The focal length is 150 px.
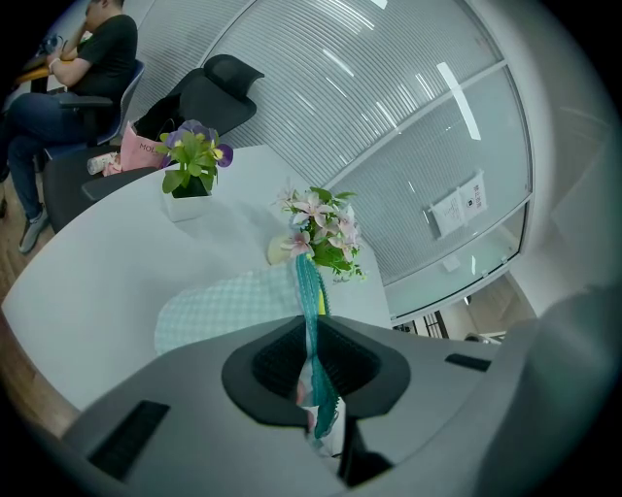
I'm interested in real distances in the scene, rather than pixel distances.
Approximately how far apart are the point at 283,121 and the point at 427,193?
92.4cm

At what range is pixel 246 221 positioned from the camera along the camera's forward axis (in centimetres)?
32.2

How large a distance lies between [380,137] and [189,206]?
2.803 feet

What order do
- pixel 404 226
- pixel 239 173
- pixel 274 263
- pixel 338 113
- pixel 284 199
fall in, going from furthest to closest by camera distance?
pixel 404 226, pixel 338 113, pixel 239 173, pixel 274 263, pixel 284 199

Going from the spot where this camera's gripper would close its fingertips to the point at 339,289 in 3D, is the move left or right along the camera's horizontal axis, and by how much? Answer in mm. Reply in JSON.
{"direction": "right", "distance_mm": 88}

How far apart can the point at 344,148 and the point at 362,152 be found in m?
0.10

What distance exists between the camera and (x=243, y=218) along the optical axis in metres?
0.32

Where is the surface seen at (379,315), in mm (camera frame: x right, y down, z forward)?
(307, 308, 576)

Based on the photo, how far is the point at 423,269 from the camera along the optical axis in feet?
3.62

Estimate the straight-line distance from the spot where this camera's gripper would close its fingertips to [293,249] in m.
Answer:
0.17

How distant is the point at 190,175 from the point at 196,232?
9.8 cm

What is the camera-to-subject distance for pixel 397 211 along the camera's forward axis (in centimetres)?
84.4

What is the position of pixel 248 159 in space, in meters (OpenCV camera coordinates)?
(-0.224, -0.317, 0.468)

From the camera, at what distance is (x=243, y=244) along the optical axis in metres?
0.29

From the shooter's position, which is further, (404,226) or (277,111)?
(404,226)

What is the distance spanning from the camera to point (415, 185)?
2.391 feet

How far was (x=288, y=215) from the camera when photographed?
46.6 centimetres

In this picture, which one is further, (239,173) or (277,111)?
(277,111)

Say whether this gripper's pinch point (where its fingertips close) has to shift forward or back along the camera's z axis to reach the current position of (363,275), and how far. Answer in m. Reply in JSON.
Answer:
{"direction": "forward", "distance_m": 0.181}

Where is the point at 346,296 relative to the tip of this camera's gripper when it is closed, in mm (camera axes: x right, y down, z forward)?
(114, 114, 355)

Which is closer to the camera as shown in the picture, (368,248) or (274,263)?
(274,263)

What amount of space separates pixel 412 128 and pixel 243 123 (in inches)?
35.05

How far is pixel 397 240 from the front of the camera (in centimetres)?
97.0

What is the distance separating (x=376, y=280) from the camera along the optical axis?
0.77 meters

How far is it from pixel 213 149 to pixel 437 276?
1929 millimetres

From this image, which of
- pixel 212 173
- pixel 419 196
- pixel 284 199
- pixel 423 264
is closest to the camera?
pixel 212 173

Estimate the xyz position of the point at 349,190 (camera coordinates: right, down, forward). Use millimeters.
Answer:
(232, -326, 813)
